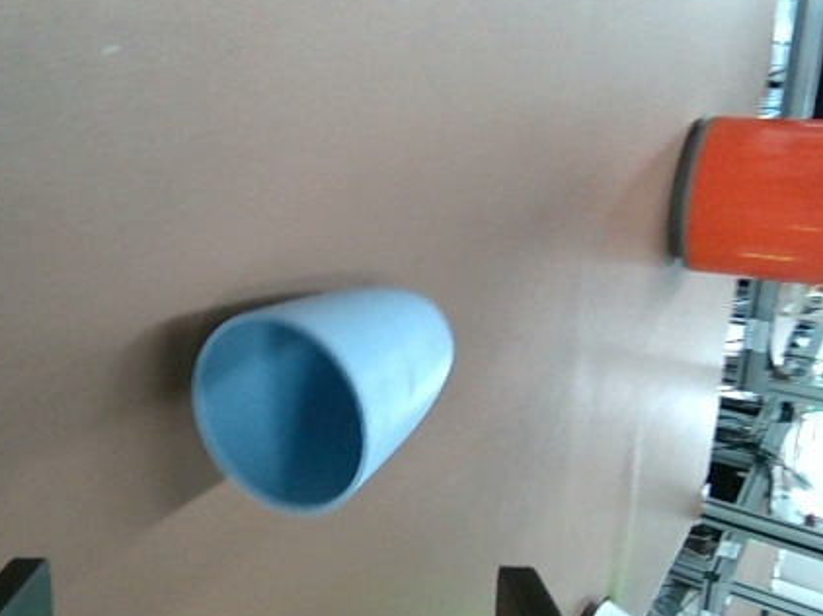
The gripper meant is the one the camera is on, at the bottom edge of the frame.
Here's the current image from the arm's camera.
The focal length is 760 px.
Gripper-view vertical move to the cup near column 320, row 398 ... up
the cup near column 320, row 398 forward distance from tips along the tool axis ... 171 mm
